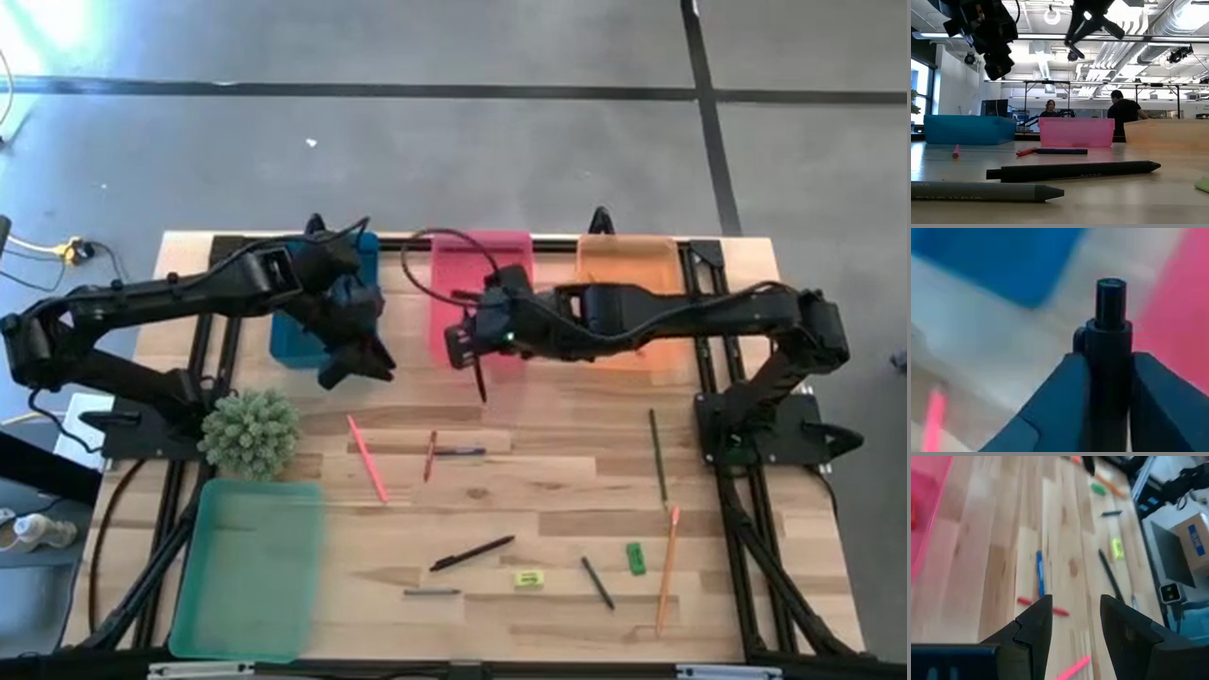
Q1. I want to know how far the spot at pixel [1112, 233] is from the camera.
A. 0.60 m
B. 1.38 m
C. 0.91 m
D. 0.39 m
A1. D

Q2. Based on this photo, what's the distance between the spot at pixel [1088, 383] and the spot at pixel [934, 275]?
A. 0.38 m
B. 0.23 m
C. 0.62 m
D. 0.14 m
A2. A

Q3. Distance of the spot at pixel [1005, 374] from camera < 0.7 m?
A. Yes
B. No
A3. A

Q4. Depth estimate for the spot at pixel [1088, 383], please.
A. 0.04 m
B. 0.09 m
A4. B

